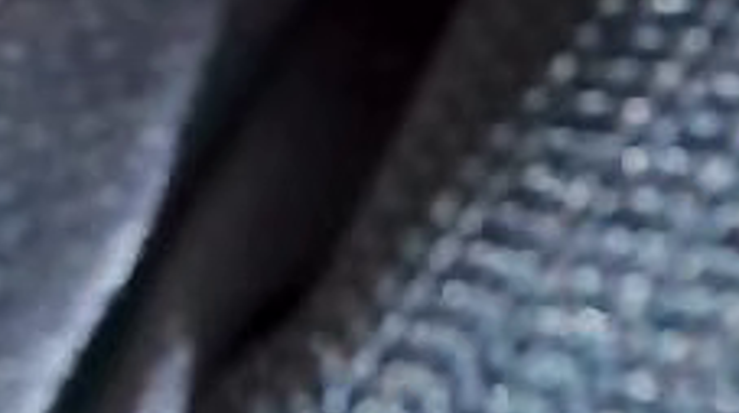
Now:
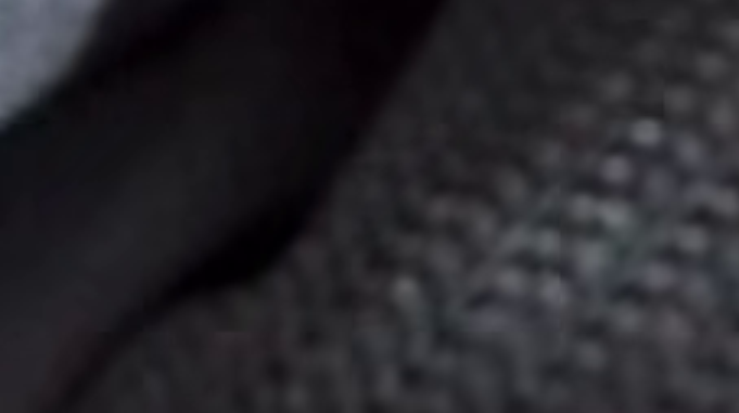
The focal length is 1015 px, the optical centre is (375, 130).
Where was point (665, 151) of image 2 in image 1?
moved
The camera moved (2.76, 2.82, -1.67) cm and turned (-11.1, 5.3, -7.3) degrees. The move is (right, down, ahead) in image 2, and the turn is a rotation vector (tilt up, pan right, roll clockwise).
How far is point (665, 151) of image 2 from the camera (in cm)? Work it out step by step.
Same point in image 1: it moved, so can't triangulate
Depth by eye ~ 5.6 cm
